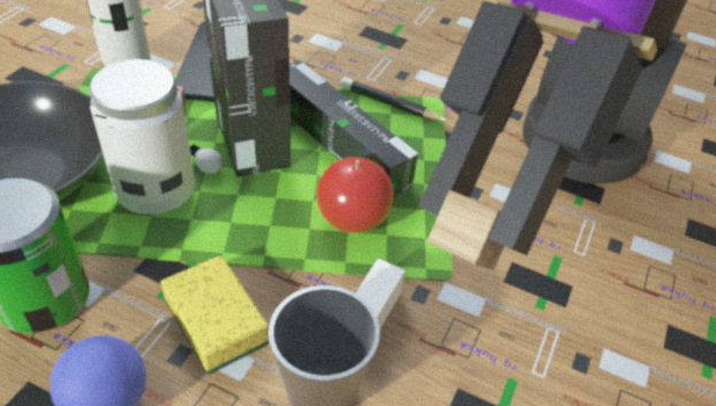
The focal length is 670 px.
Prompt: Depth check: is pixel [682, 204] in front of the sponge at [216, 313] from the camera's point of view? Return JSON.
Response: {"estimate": false}

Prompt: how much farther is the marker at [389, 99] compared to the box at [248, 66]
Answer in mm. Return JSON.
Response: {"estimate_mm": 179}

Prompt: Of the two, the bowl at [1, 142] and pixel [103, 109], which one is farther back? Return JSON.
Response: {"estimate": "bowl at [1, 142]"}

